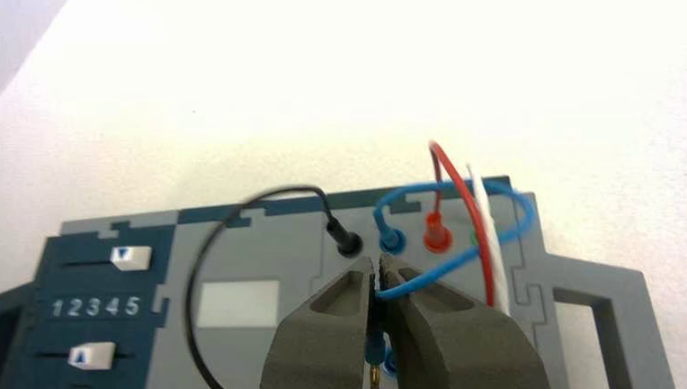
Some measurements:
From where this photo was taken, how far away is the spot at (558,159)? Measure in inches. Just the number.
11
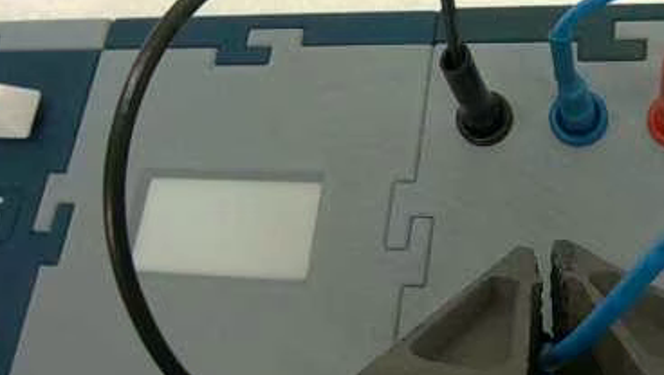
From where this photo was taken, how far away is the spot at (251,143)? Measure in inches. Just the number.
8
